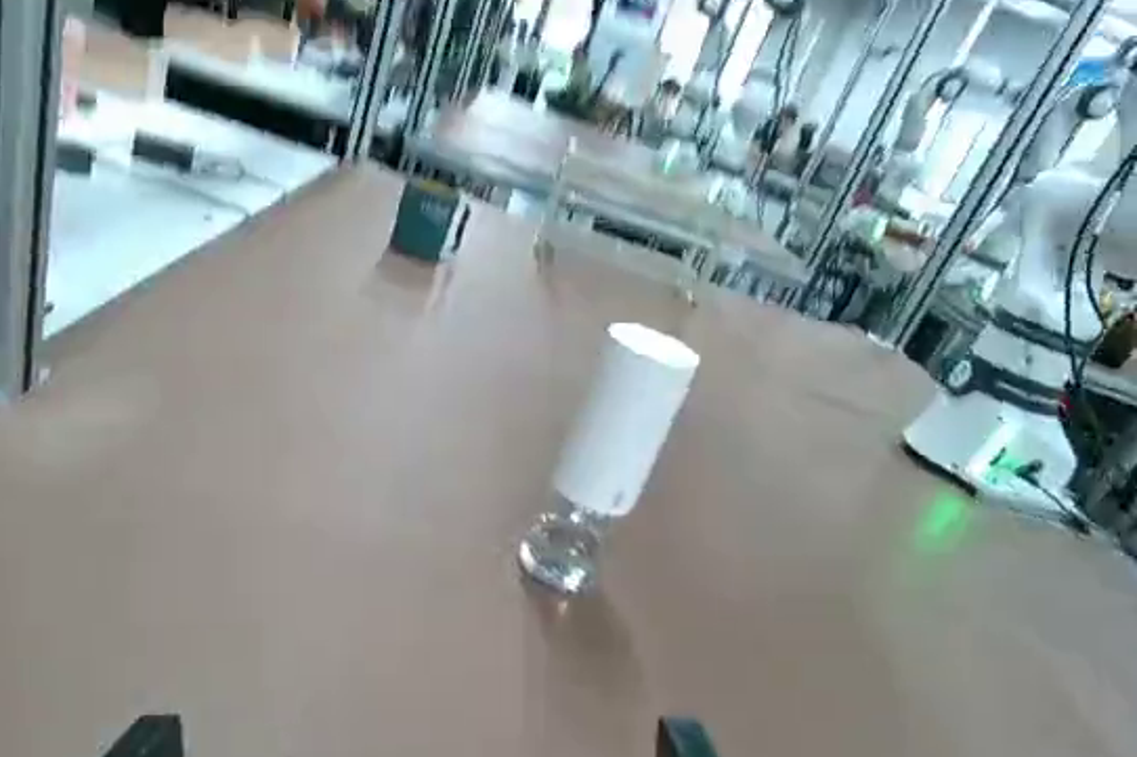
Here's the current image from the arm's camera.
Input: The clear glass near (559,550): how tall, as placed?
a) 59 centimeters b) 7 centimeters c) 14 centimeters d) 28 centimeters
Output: b
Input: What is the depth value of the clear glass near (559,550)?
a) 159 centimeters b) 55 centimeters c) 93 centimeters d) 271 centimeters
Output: b
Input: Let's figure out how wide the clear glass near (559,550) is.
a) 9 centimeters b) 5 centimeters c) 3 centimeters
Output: b
